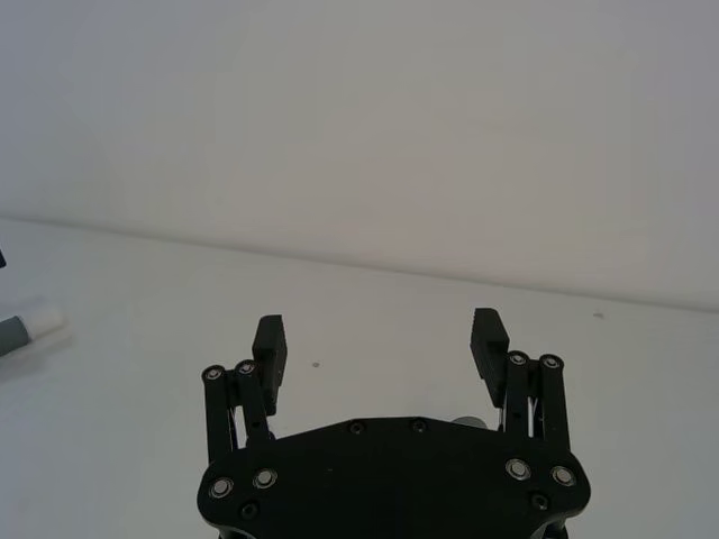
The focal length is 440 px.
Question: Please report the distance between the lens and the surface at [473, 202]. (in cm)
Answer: 44.8 cm

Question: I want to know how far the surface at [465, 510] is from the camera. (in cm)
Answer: 9.6 cm

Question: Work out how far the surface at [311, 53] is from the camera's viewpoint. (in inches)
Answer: 16.1 in

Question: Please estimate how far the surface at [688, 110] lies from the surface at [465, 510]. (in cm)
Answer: 41.6 cm

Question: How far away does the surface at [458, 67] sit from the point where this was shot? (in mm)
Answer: 387 mm

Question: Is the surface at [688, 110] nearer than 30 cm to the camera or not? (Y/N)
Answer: N

